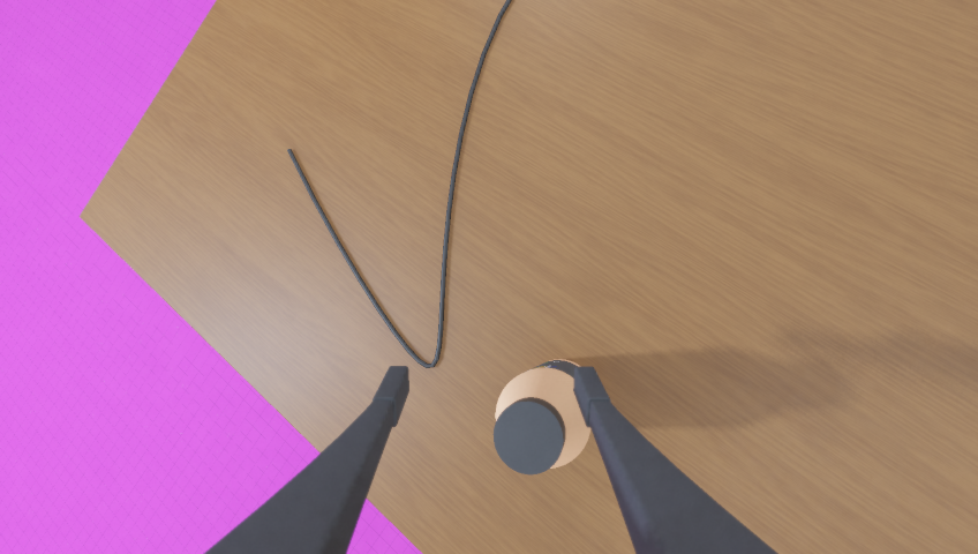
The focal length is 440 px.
the bottle located at (538, 421) left or right of hand: Right
fingertip aim correction toward the point at (576, 141): 0.066 m to the right, 0.103 m up
tool tip to the point at (880, 312): 0.272 m
the point at (569, 88) offset from gripper (L/R): 0.062 m to the right
the bottle located at (538, 421) observed depth: 0.188 m
